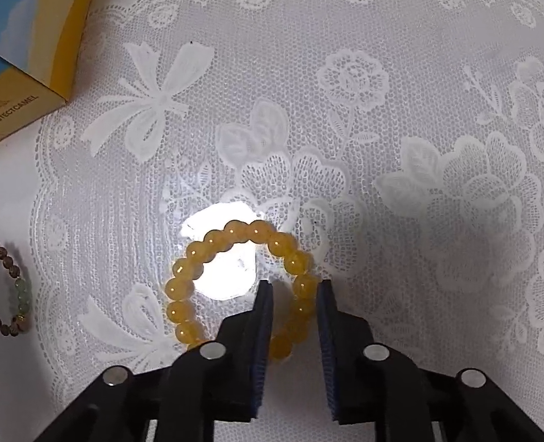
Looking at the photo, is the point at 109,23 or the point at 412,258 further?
the point at 109,23

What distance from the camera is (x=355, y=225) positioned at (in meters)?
0.129

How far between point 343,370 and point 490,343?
0.102m

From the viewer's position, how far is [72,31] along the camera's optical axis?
0.494ft

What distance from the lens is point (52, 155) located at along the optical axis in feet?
0.513

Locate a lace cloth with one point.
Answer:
(392, 109)

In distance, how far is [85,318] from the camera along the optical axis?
146 mm

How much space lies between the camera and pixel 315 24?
0.138 metres

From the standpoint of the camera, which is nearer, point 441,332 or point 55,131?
point 441,332

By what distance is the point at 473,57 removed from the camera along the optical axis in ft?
0.410

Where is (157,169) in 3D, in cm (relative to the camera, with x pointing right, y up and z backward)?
(-5.5, 2.4, -14.4)

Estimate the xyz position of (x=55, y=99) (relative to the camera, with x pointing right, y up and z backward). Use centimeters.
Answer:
(-13.1, 7.0, -14.7)

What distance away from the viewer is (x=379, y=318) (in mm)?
125

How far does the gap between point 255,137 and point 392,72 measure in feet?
0.236

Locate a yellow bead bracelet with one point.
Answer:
[232,285]

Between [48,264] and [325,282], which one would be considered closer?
[325,282]

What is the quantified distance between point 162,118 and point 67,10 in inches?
4.59

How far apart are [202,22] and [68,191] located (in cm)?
11.9

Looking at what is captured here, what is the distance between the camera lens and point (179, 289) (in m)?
0.136
